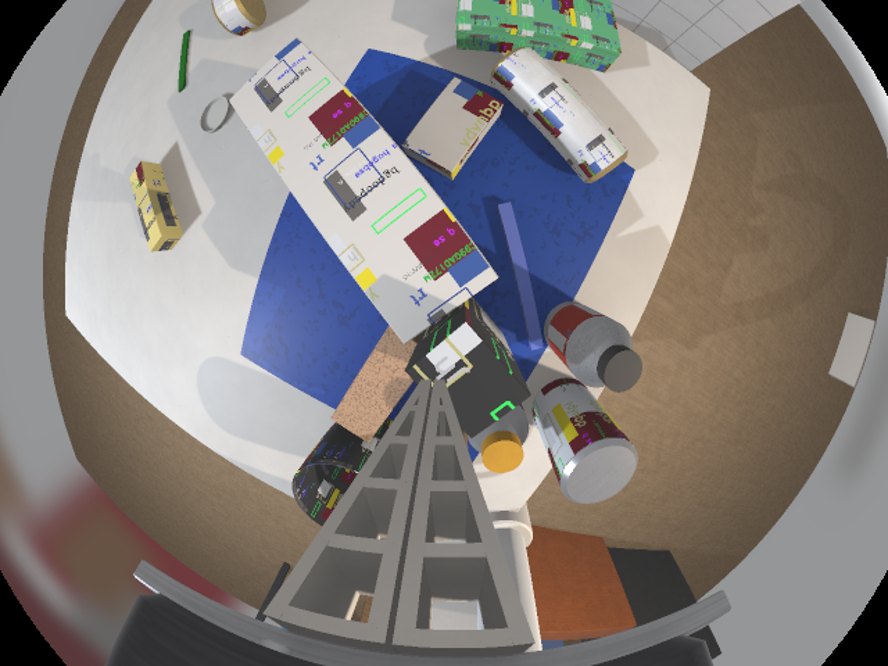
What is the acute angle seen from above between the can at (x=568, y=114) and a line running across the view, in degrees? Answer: roughly 49°
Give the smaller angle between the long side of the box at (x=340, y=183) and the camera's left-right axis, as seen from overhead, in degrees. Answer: roughly 54°
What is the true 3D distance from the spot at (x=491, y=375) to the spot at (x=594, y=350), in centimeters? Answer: roughly 9.0cm
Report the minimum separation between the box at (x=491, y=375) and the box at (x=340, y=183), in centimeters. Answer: roughly 0.4cm
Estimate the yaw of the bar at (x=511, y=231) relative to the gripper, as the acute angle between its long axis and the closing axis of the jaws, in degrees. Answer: roughly 76°
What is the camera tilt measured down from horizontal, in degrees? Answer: roughly 75°
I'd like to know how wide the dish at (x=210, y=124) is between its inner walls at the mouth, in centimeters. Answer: roughly 4.7cm
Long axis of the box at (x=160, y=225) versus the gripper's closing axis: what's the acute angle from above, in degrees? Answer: roughly 62°
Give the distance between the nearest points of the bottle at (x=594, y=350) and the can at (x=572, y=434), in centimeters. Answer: roughly 2.3cm
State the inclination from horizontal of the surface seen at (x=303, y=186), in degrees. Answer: roughly 0°
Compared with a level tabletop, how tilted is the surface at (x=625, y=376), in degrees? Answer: roughly 0°
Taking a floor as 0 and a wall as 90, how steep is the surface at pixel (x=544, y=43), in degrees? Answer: roughly 90°
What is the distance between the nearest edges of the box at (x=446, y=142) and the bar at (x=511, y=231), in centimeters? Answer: roughly 4.7cm
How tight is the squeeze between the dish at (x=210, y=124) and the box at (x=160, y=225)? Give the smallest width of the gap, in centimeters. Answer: roughly 9.2cm
